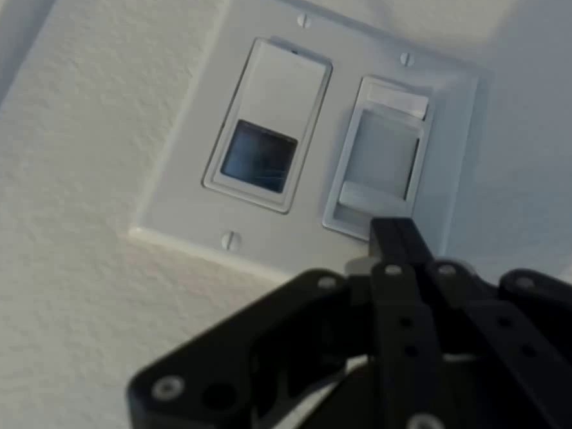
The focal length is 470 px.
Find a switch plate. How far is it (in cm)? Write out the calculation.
Position in the image: (324, 152)
Endpoints: (183, 104), (450, 208)
Size in the image = √((450 − 183)² + (208 − 104)²) = 287 px
Real size ≈ 11.3 cm
Depth = focal length × real size / size in the image = 470 × 11.3 / 287 = 18.5 cm
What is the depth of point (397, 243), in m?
0.15
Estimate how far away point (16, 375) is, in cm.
14.8
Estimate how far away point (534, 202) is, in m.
0.20
